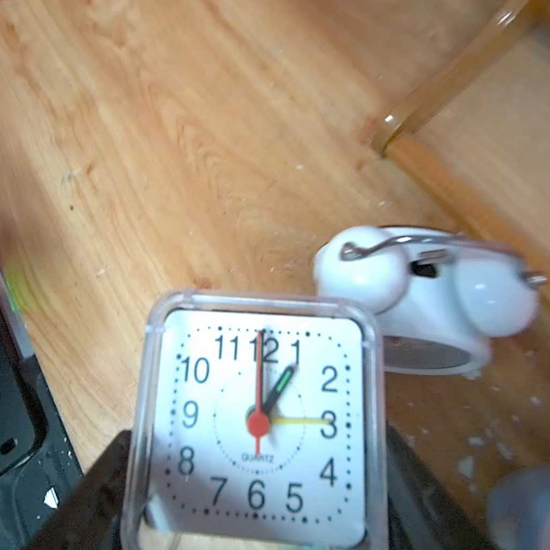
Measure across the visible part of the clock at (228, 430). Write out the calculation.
Actual size ≈ 5.6 cm
Edge pixels: (134, 430), (382, 430)
Apparent size = 382 - 134 = 248 px
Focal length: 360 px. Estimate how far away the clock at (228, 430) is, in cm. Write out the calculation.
Depth = focal length · actual size / apparent size = 360 · 5.6 / 248 = 8.1 cm
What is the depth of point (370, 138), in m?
0.276
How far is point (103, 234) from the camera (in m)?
0.267
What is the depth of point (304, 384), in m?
0.083
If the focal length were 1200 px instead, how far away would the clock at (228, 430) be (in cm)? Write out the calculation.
Depth = focal length · actual size / apparent size = 1200 · 5.6 / 248 = 27.1 cm
